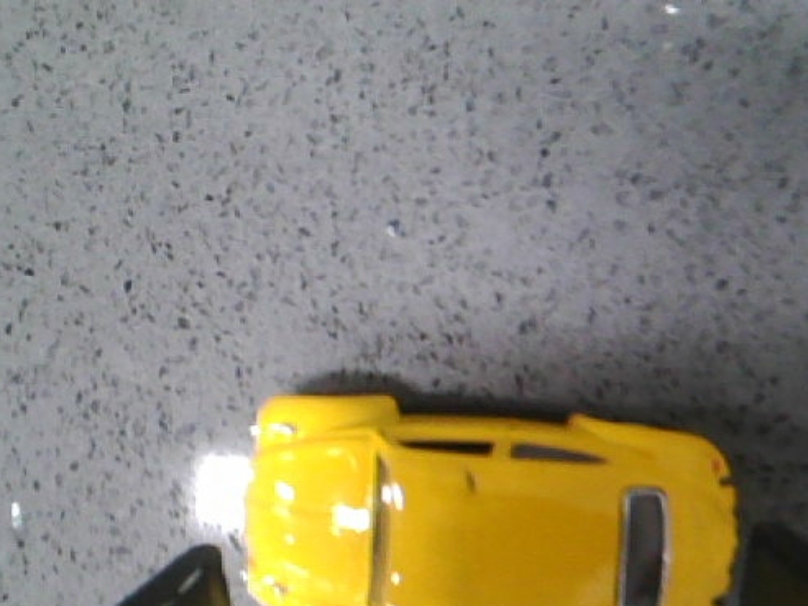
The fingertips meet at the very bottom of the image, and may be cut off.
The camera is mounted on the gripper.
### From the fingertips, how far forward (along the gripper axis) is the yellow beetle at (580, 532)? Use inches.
Approx. 1.2 inches

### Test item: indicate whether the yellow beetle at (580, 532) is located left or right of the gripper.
Right

